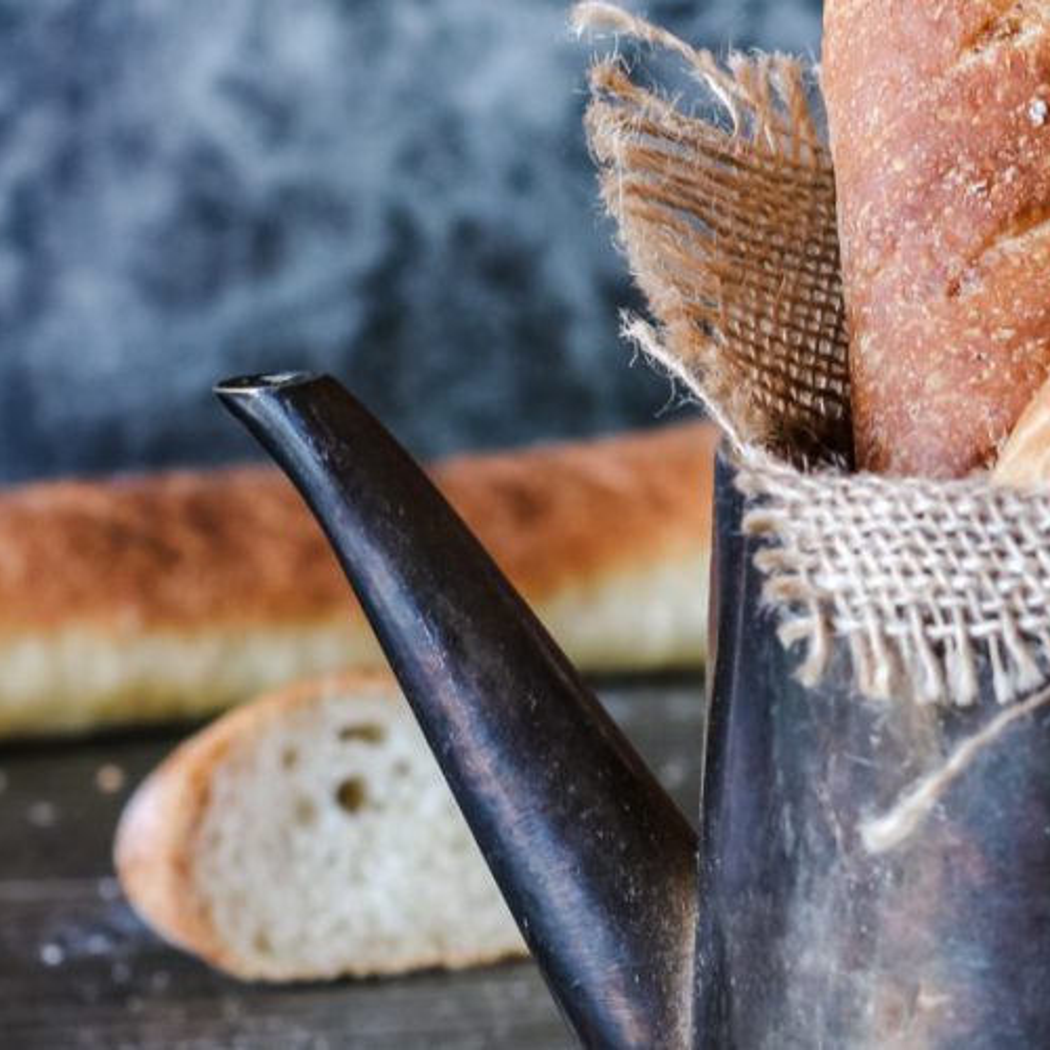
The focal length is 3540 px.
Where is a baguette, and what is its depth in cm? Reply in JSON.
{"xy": [311, 843], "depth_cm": 64.9}
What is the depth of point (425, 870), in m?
0.631
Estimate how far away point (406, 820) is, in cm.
65.2
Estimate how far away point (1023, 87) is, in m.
0.434
